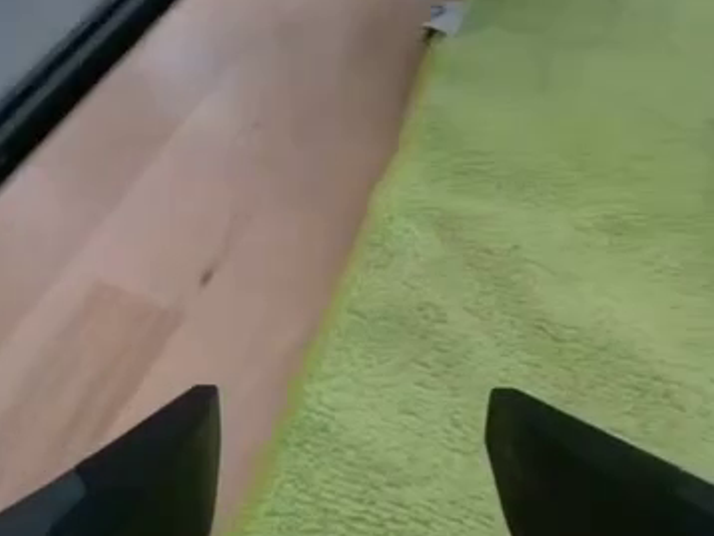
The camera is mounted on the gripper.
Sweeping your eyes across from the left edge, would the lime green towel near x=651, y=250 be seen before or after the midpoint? after
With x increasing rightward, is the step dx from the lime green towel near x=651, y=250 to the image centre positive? no
